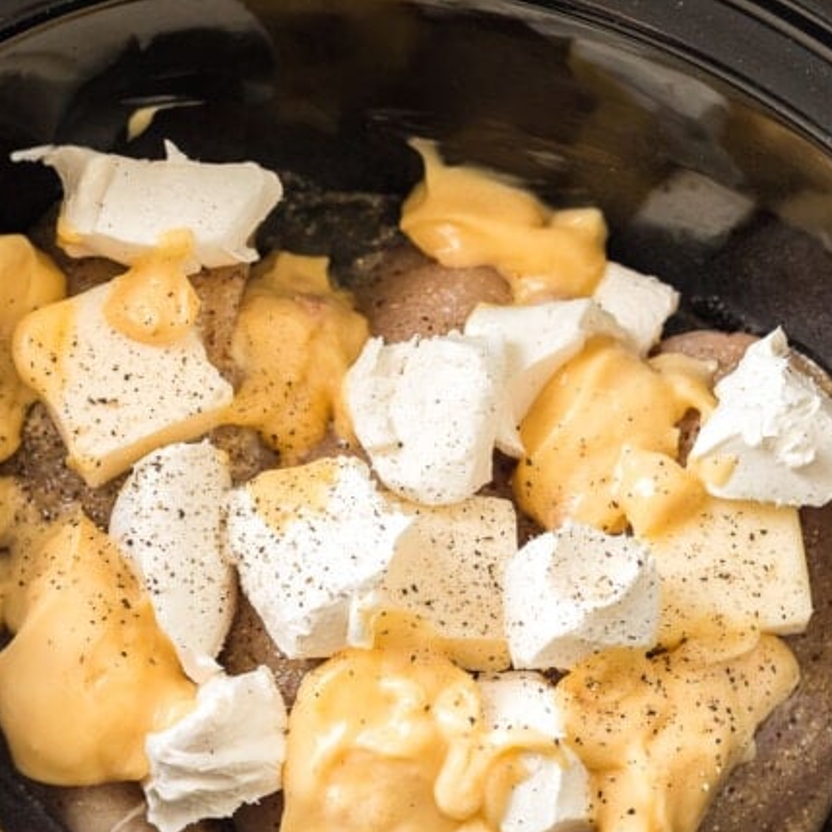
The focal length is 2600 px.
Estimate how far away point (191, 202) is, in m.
0.505
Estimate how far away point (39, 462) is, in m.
0.500
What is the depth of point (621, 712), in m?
0.480
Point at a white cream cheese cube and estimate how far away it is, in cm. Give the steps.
Position in the image: (158, 204)
Opposite edges: (14, 160), (266, 214)
Size in pixels = sqrt((266 - 14)^2 + (214 - 160)^2) = 258 px
Real size: about 5.0 cm
Distance from the camera = focal length * real size / size in pixels = 2600 * 5.0 / 258 = 50.4 cm
